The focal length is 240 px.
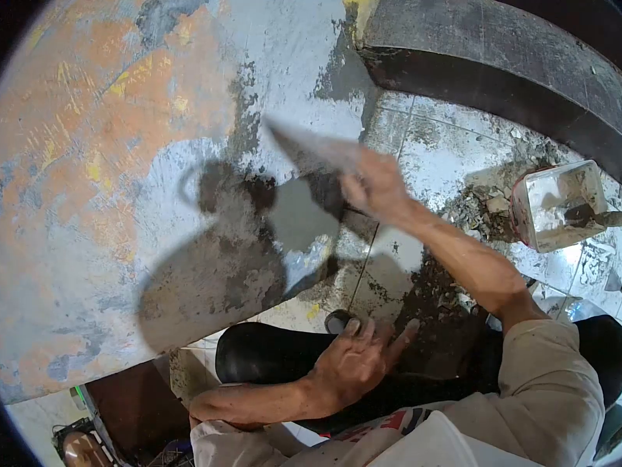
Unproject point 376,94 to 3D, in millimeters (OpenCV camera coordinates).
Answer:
(172, -390, 570)

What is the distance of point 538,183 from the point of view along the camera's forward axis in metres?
0.372

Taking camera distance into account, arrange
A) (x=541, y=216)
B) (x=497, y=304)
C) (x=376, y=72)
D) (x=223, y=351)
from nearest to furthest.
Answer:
(x=497, y=304) → (x=223, y=351) → (x=541, y=216) → (x=376, y=72)

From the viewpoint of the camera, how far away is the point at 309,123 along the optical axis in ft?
1.252

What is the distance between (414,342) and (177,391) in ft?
6.037

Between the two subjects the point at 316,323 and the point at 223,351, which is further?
the point at 316,323

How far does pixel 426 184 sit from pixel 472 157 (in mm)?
145

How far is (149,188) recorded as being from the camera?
189mm

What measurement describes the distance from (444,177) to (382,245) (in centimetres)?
23.7

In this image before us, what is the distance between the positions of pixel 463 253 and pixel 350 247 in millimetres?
369

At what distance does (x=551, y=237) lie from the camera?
34.0 centimetres

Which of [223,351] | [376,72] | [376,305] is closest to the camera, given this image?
[223,351]

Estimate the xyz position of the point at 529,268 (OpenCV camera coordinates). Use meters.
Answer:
(0.542, 0.086, 0.409)

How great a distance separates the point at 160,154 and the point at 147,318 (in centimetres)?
17.8

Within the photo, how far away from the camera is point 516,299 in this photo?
0.234m

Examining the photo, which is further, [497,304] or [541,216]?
[541,216]

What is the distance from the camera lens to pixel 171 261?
0.235 meters

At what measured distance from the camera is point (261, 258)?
0.394 metres

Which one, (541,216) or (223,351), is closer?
(223,351)

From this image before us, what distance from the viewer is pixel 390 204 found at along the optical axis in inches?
11.81

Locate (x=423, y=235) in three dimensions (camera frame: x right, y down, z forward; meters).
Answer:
(0.161, 0.002, 0.317)

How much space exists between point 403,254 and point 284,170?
1.222ft

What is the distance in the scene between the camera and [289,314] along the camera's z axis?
75.2 centimetres
